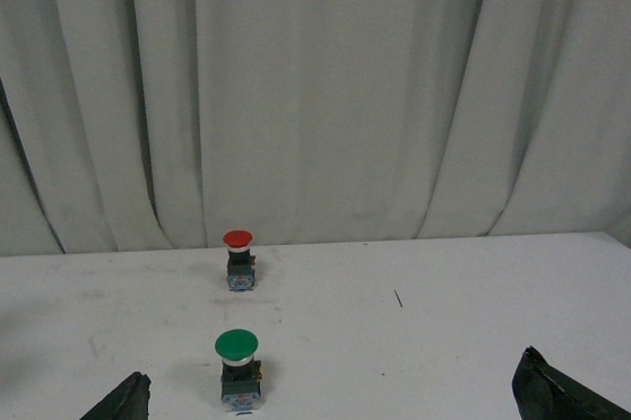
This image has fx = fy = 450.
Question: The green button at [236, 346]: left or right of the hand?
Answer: left

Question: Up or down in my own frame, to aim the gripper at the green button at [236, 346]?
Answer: down

